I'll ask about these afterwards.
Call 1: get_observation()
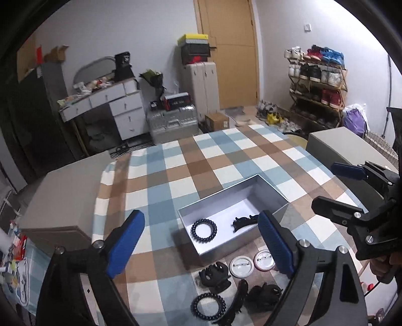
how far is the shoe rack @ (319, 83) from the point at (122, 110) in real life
195.3cm.
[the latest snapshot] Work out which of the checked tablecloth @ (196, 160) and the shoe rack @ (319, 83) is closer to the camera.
The checked tablecloth.
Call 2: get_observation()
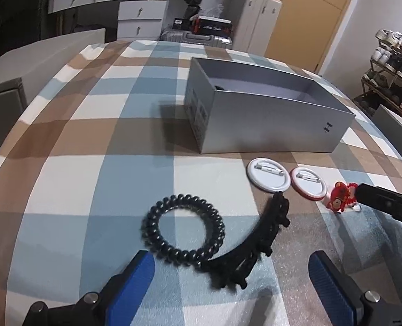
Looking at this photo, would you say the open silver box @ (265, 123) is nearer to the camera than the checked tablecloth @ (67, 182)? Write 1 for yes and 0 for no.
0
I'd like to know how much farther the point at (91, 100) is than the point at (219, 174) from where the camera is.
6.8cm.
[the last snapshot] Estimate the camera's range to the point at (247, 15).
128.2cm.
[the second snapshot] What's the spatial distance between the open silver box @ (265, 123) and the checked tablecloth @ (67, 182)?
17.9cm.
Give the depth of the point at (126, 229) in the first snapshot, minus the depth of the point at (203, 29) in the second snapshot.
-112.9cm.
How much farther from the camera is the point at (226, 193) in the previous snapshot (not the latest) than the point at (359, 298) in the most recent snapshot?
24.5cm.
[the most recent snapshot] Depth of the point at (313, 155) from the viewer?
23.2cm.
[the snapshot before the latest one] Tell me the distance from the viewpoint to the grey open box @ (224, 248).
21.4cm.
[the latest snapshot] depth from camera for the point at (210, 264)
11.5cm.
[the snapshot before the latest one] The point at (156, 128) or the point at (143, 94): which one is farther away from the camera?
The point at (143, 94).
